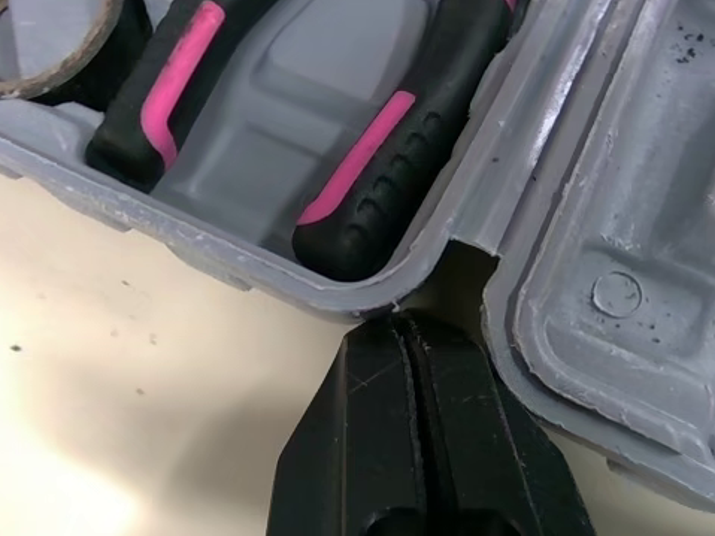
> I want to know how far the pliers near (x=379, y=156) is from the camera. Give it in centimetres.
Maybe 9.1 cm.
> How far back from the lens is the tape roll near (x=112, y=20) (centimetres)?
10.4 cm from the camera.
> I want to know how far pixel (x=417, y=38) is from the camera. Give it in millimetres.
I'd estimate 110 mm.
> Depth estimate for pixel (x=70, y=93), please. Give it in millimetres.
That's 103 mm.
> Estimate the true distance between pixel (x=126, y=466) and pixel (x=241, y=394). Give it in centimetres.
Approximately 2.3 cm.
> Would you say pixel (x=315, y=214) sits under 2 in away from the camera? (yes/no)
No
